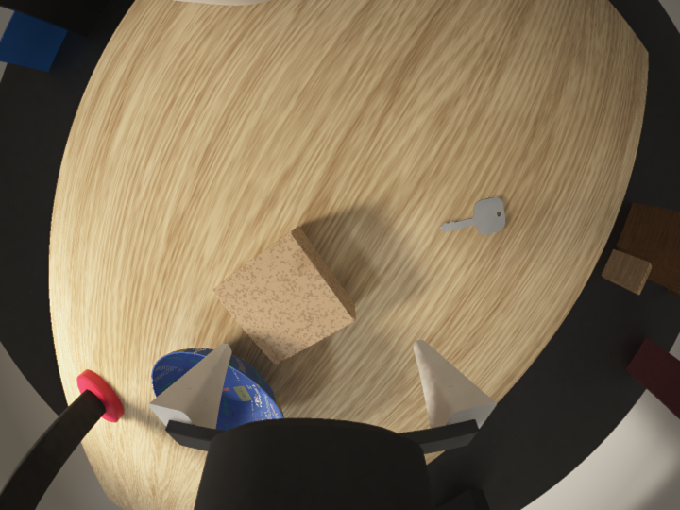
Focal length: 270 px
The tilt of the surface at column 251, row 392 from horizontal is 0°.
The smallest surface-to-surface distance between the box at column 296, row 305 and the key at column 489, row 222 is 3 inches.
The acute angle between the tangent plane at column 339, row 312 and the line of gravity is 90°.
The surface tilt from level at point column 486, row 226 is 0°.
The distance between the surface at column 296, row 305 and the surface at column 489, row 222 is 6 inches.
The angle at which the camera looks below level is 76°.
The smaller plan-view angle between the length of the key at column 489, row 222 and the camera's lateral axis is 15°.
